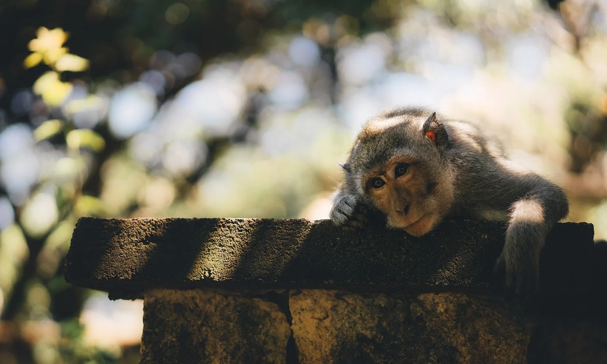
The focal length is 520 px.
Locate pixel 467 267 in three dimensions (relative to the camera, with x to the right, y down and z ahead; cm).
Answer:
(67, 35, 213)

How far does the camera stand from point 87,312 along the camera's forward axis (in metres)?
7.73

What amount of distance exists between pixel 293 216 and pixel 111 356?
3.76 metres

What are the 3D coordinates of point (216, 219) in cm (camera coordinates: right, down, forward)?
(-38, 17, 230)

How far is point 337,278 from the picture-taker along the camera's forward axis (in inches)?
85.9

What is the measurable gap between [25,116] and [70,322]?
463 cm

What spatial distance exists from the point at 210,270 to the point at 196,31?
6.20m

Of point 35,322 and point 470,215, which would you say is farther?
point 35,322

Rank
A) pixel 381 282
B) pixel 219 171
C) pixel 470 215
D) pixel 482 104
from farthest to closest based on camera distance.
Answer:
pixel 219 171
pixel 482 104
pixel 470 215
pixel 381 282

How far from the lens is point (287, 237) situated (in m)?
2.27

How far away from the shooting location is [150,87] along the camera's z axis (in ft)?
27.9

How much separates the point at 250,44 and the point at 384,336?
6611mm

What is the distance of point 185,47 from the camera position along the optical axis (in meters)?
8.26

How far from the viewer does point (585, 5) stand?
812cm

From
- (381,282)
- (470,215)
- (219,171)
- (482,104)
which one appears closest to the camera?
(381,282)

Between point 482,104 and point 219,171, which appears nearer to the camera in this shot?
point 482,104

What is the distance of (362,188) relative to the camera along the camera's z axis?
8.75 ft

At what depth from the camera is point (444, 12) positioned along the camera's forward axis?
730 centimetres

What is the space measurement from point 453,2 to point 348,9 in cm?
149

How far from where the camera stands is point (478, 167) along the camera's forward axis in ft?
8.68

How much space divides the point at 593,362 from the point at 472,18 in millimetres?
5801

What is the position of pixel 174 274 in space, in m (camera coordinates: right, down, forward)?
(-0.56, 0.41, 2.28)

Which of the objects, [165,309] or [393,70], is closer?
[165,309]
